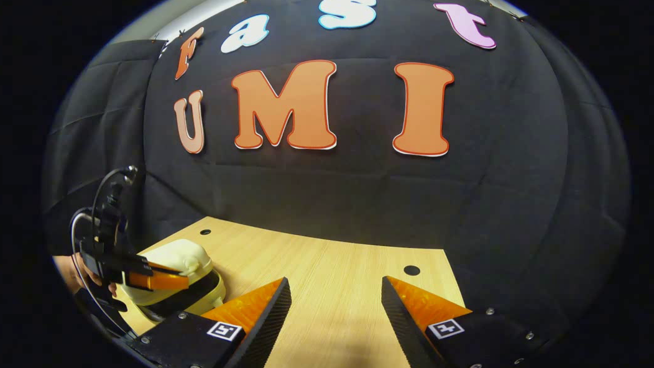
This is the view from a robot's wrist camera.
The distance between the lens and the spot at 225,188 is 72.6 centimetres.
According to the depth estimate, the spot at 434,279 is 45.3 centimetres from the camera.
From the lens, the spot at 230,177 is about 69.5 centimetres away.
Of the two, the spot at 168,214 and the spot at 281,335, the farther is the spot at 168,214.
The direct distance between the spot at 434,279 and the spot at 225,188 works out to 79.9 centimetres.
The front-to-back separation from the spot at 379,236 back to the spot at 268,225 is 10.5 centimetres.
